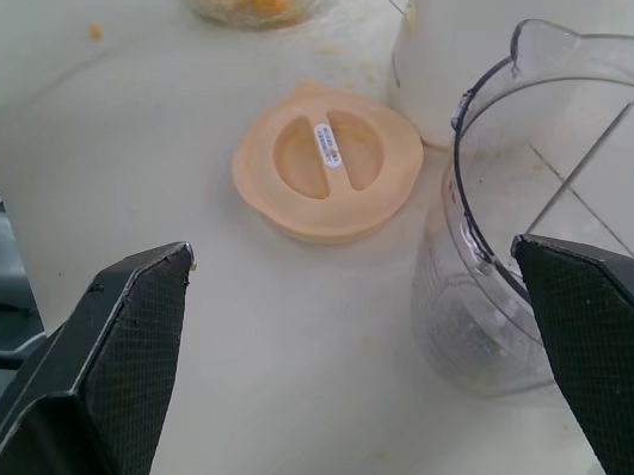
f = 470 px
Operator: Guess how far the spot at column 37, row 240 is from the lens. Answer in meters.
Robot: ~0.336 meters
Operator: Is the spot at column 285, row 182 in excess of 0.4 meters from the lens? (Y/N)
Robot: N
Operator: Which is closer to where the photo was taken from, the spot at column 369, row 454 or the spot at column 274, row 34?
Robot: the spot at column 369, row 454
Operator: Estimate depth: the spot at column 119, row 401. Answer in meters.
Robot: ~0.064 meters
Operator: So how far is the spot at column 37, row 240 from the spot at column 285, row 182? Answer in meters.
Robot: ~0.186 meters
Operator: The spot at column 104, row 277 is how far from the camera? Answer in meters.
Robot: ~0.076 meters
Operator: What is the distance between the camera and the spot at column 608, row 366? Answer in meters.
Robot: ~0.073 meters
